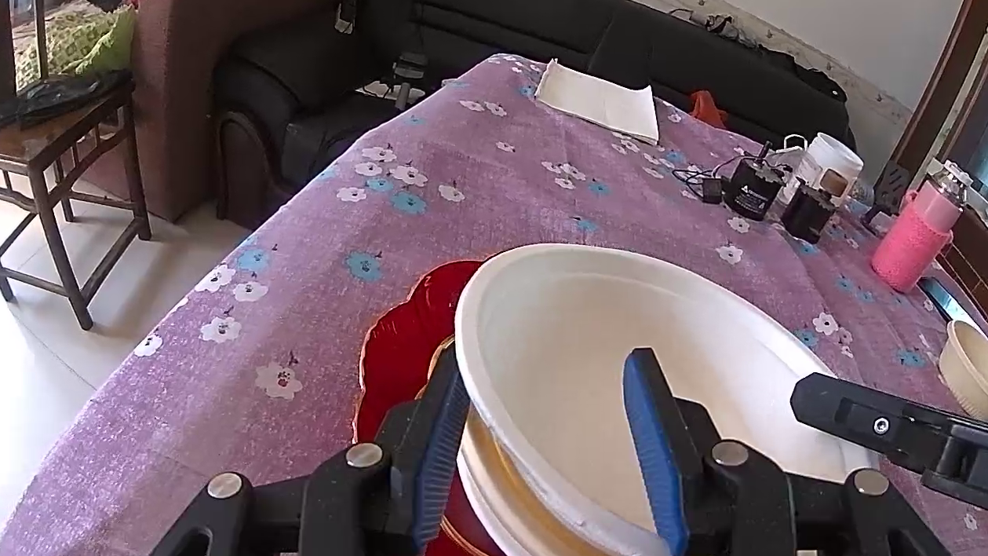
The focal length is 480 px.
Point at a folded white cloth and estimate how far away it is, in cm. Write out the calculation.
Position in the image: (602, 100)
Edges: (540, 78), (656, 117)
Size in the image = sqrt((656 - 540)**2 + (117 - 78)**2) = 122 px
Actual size ~ 17.8 cm
Distance from the camera = focal length * actual size / size in the image = 480 * 17.8 / 122 = 70.0 cm
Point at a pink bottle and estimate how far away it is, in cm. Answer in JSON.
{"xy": [912, 237], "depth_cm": 50.1}
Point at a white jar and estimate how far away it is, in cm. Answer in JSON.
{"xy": [836, 160], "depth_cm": 56.7}
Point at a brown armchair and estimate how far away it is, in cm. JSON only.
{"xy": [237, 21], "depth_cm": 102.7}
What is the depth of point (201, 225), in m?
1.199
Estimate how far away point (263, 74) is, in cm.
106.2
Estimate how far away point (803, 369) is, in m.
0.172
